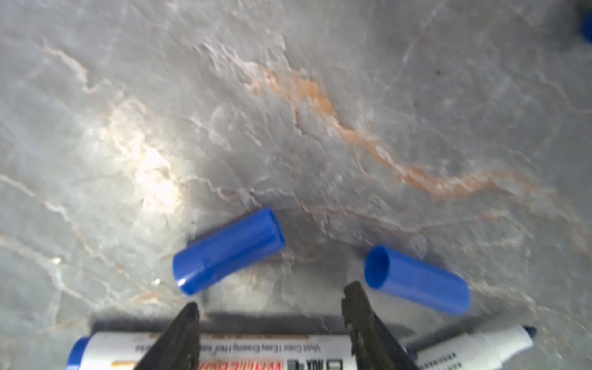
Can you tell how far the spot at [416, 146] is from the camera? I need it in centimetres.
9.0
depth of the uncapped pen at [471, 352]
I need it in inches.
4.6
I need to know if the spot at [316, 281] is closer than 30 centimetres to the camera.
yes
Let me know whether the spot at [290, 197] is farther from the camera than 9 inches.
no
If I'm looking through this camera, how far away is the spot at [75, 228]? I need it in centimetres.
8.6
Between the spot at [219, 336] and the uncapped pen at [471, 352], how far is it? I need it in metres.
0.099
